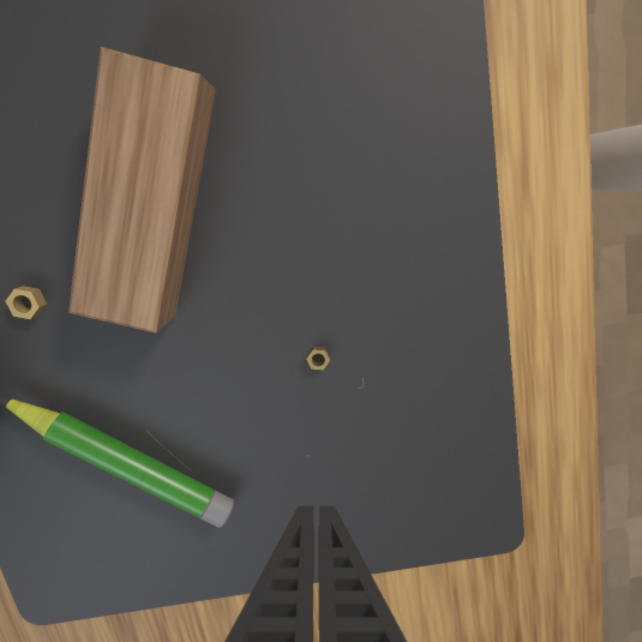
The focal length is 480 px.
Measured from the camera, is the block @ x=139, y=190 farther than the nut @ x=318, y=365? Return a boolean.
false

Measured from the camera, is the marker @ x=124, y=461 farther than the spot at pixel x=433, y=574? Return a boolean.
false

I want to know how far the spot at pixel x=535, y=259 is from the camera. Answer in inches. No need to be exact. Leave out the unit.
9

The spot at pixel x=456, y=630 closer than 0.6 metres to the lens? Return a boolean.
true

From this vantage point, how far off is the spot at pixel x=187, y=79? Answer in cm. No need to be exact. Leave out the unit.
17

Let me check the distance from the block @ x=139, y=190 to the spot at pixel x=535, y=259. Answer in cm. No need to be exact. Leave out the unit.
17

